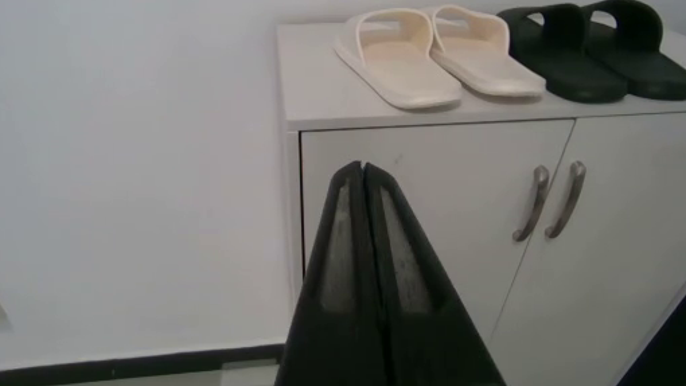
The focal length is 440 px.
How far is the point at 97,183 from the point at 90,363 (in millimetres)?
414

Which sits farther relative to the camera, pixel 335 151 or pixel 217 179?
pixel 217 179

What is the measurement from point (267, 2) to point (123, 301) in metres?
0.56

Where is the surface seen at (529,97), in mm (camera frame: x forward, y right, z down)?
(370, 155, -80)

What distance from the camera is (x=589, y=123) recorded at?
0.38 m

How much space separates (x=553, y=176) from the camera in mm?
402

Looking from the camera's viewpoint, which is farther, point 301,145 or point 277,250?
point 277,250

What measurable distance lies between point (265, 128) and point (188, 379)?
57.0 centimetres

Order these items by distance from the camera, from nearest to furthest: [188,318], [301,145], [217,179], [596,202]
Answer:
[301,145], [596,202], [217,179], [188,318]

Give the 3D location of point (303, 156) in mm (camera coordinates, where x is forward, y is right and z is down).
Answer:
(333, -31, -28)

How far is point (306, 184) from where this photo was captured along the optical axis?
348 mm

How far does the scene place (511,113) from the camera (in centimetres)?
35.4

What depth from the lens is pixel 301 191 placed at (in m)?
0.35

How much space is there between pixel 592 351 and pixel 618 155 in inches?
12.94

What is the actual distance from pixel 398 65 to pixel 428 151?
0.263ft

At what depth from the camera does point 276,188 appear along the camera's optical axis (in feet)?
2.17

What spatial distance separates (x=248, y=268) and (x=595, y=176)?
21.25 inches

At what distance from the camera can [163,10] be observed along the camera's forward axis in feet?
1.67

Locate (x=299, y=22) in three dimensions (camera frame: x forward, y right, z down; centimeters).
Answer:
(54.5, -5.6, -21.4)

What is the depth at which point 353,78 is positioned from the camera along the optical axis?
15.10 inches

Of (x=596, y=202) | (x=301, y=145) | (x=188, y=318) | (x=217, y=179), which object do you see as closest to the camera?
(x=301, y=145)

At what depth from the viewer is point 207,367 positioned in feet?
2.86

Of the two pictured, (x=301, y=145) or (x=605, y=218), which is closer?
(x=301, y=145)
